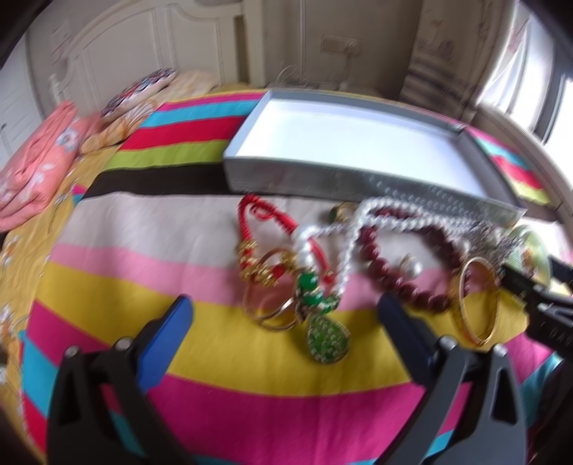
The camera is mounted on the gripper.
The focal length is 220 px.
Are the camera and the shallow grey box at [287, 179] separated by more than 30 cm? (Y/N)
N
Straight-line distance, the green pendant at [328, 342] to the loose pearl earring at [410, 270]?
6.5 cm
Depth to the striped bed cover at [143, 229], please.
14.6 cm
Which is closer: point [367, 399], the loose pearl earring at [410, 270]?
Point [367, 399]
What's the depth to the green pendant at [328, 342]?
9.5 cm
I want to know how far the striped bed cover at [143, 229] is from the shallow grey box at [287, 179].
11.6 cm
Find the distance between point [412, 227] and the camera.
13.1 cm
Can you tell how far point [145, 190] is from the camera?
17.4 cm
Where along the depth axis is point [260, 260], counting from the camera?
12.4 cm
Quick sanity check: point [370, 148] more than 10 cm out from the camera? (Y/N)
Y
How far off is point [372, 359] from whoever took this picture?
9.5 cm
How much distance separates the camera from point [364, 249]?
12.7 cm
